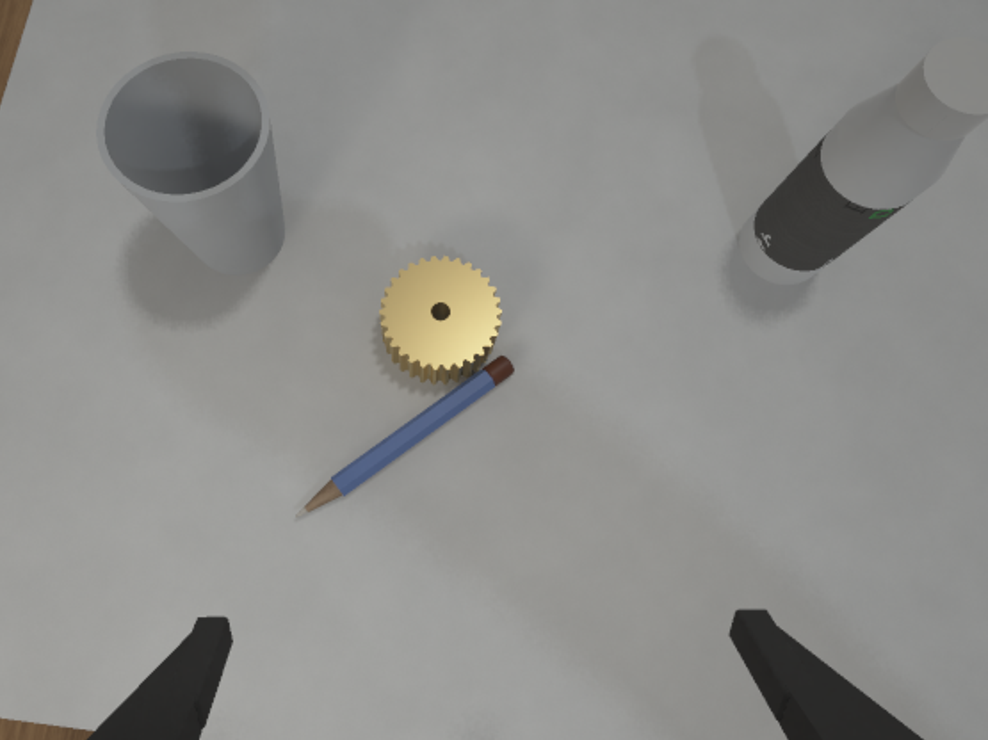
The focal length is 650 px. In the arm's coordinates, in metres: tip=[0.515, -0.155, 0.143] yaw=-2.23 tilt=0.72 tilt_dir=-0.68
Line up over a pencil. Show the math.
Pencil: at (412, 433)
Going straight down, the gripper lands at: (443, 597)
Offset right in the picture ≈ -0.013 m
Offset up in the picture ≈ 0.072 m
Picture right, in the arm's axes = (cos(yaw), sin(yaw)) = (cos(-2.23), sin(-2.23)) = (-0.612, -0.790)
Picture up, in the arm's axes = (-sin(yaw), cos(yaw)) = (0.790, -0.612)
Move = offset right × picture right + offset up × picture up = -0.013 × (-0.612, -0.790) + 0.072 × (0.790, -0.612) = (0.065, -0.034) m
Target = tip + move = (0.515, -0.155) + (0.065, -0.034) = (0.580, -0.189) m
Length of the move = √(0.065² + (-0.034)²) = 0.073 m
Already lined up (within 0.02 m)? 0.073 ≥ 0.02, so no
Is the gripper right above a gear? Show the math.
Gear: at (440, 338)
Going straight down, the gripper lands at: (443, 597)
Offset right in the picture ≈ 0.001 m
Offset up in the picture ≈ 0.112 m
Picture right, in the arm's axes = (cos(yaw), sin(yaw)) = (cos(-2.23), sin(-2.23)) = (-0.612, -0.790)
Picture up, in the arm's axes = (-sin(yaw), cos(yaw)) = (0.790, -0.612)
Move = offset right × picture right + offset up × picture up = 0.001 × (-0.612, -0.790) + 0.112 × (0.790, -0.612) = (0.088, -0.069) m
Target = tip + move = (0.515, -0.155) + (0.088, -0.069) = (0.603, -0.224) m
Length of the move = √(0.088² + (-0.069)²) = 0.112 m
Lined up (within 0.02 m)? 0.112 ≥ 0.02, so no
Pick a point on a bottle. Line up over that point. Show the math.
Bottle: at (869, 164)
Going straight down, the gripper lands at: (443, 597)
Offset right in the picture ≈ 0.159 m
Offset up in the picture ≈ 0.156 m
Picture right, in the arm's axes = (cos(yaw), sin(yaw)) = (cos(-2.23), sin(-2.23)) = (-0.612, -0.790)
Picture up, in the arm's axes = (-sin(yaw), cos(yaw)) = (0.790, -0.612)
Move = offset right × picture right + offset up × picture up = 0.159 × (-0.612, -0.790) + 0.156 × (0.790, -0.612) = (0.026, -0.221) m
Target = tip + move = (0.515, -0.155) + (0.026, -0.221) = (0.541, -0.376) m
Length of the move = √(0.026² + (-0.221)²) = 0.223 m
Already lined up (within 0.02 m)? 0.223 ≥ 0.02, so no
